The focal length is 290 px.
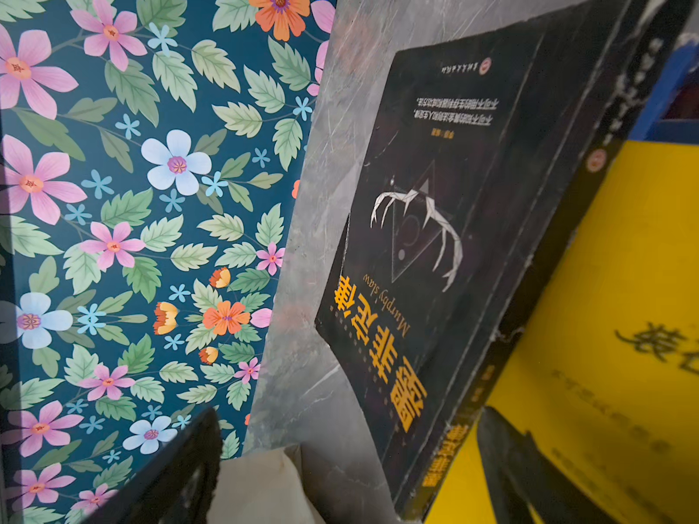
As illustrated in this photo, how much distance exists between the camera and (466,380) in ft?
0.405

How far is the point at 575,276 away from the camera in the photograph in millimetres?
101

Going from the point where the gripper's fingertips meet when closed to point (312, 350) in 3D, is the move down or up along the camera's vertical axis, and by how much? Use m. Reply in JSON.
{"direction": "down", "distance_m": 0.066}

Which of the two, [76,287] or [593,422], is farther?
[76,287]

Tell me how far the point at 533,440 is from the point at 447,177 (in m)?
0.104

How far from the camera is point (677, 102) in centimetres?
11.7

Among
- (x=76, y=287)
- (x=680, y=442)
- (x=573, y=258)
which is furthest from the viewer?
(x=76, y=287)

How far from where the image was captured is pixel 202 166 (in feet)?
1.383

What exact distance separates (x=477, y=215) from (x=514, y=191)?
1.7cm

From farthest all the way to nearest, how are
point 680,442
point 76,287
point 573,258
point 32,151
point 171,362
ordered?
point 171,362, point 76,287, point 32,151, point 573,258, point 680,442

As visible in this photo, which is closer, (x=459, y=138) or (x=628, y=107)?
(x=628, y=107)

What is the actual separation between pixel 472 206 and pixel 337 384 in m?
0.284

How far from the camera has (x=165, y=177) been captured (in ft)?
1.338

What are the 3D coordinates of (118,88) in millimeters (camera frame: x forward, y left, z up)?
(347, 285, 199)

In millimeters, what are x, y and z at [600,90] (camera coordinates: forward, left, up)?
(89, -74, 48)

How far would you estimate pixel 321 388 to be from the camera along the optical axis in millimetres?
386

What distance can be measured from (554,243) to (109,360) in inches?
24.63

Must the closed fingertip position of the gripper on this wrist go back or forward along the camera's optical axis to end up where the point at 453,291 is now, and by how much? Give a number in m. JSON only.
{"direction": "forward", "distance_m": 0.036}

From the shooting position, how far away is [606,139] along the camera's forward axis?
90 millimetres

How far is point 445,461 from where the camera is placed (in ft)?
0.456

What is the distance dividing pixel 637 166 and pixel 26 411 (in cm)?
74.4

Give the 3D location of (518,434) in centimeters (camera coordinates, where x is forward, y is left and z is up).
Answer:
(8.1, -4.5, -4.3)

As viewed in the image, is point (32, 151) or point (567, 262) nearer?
point (567, 262)

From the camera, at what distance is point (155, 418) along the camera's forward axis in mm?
563

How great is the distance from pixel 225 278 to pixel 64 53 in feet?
1.082

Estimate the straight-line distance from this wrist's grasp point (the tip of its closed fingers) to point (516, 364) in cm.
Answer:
7.1

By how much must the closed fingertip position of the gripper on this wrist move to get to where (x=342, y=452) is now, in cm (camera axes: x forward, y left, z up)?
(24.0, 0.6, -15.3)
